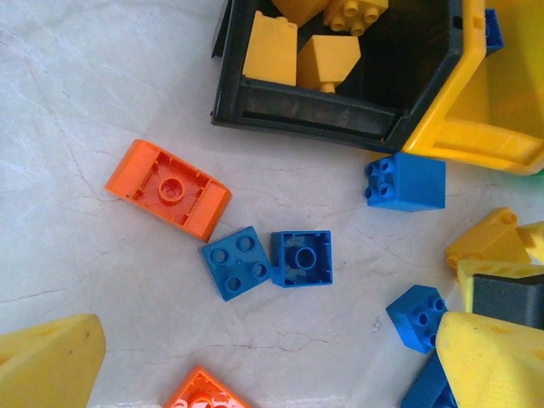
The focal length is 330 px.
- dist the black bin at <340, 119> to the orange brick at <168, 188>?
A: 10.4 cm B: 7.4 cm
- A: 10.4 cm
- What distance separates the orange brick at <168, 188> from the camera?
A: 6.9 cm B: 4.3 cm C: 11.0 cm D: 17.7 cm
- D: 17.7 cm
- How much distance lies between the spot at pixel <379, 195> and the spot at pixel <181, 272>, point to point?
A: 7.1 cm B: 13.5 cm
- B: 13.5 cm
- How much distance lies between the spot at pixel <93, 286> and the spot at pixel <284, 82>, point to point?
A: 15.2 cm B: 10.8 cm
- A: 15.2 cm
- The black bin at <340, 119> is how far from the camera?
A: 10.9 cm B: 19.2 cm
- B: 19.2 cm
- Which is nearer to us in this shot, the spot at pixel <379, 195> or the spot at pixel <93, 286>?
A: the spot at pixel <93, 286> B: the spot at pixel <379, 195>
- A: the spot at pixel <93, 286>
